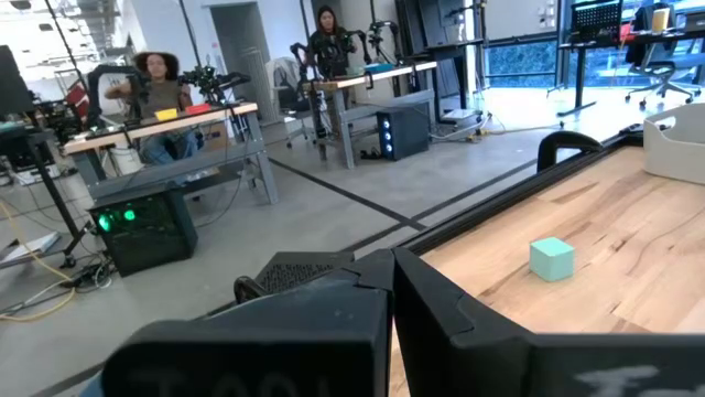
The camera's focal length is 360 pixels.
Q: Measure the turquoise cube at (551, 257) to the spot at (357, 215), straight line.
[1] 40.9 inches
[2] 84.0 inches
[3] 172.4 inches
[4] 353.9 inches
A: 2
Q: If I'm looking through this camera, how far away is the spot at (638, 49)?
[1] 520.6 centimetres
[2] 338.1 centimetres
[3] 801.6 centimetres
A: 2
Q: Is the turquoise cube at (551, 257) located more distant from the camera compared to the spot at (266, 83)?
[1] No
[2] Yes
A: 1
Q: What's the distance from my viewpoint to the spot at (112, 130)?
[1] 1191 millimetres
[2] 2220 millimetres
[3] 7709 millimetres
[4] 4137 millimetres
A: 2
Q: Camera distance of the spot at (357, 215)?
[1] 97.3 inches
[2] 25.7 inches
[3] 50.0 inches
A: 1
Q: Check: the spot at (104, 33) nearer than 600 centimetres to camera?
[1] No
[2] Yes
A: 2
